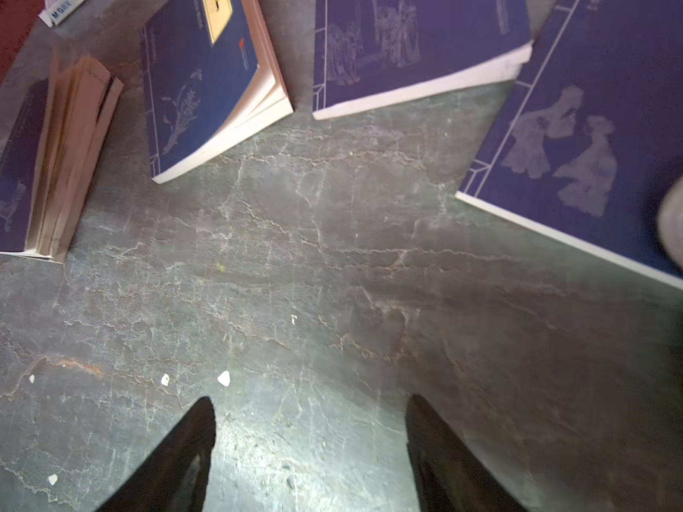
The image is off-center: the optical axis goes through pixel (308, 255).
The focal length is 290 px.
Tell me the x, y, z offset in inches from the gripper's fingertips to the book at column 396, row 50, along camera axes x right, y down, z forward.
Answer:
(2.3, -7.0, 3.8)
